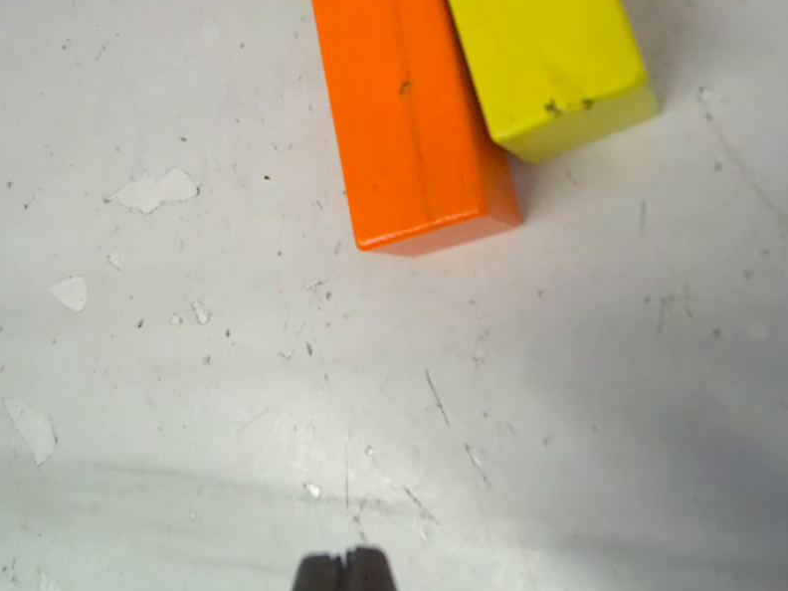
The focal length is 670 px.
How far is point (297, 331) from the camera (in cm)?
18.3
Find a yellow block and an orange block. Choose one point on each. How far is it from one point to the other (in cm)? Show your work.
Yellow block: at (557, 66), depth ~ 12.6 cm
Orange block: at (424, 165), depth ~ 13.7 cm
Offset across the image ~ 2.9 cm
Depth offset = 13.7 - 12.6 = 1.1 cm
Total distance = sqrt(offset across the image**2 + depth offset**2) = sqrt(2.9**2 + 1.1**2) = 3.1 cm
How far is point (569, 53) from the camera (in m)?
0.126
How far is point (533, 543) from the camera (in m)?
0.148
